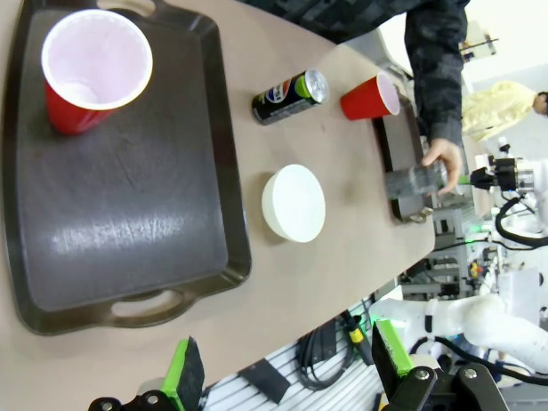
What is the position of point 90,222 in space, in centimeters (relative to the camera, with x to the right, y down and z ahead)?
(-18.7, 1.7, 29.2)

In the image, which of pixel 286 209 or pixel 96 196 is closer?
pixel 96 196

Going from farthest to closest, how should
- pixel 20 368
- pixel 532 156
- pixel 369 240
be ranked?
pixel 532 156, pixel 369 240, pixel 20 368

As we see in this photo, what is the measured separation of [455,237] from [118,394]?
2160 mm

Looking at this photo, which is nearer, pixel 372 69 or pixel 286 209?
pixel 286 209

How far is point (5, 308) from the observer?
216mm

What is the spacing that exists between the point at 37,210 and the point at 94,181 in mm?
69

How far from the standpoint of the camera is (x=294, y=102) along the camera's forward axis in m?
0.435

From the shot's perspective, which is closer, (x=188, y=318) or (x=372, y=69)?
(x=188, y=318)

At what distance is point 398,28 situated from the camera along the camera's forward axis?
1.185 meters

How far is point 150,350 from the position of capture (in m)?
0.318

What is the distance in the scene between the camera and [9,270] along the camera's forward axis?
0.206 metres

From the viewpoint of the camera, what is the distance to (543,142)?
258.8cm

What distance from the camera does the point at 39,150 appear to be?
0.259 m

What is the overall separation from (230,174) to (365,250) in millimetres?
381

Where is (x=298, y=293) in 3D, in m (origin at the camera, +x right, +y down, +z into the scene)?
(0.039, 0.140, 0.502)

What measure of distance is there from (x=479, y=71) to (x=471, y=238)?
7.153ft

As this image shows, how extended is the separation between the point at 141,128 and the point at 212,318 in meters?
0.247

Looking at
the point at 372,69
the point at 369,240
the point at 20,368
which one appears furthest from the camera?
the point at 372,69

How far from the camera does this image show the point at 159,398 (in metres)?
0.086

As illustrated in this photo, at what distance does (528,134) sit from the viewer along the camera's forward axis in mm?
2683

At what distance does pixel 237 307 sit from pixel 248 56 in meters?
0.389

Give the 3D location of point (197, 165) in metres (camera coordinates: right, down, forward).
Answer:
(-0.097, -0.050, 0.397)
